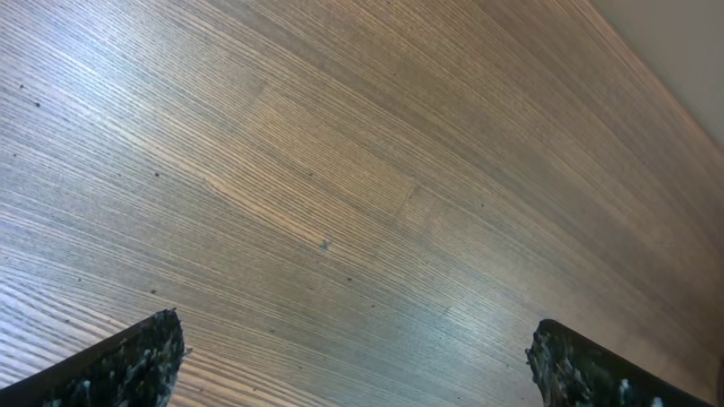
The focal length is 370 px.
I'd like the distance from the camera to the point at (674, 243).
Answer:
about 49.6 centimetres
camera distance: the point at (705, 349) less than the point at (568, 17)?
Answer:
no
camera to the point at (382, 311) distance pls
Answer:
about 35.9 centimetres
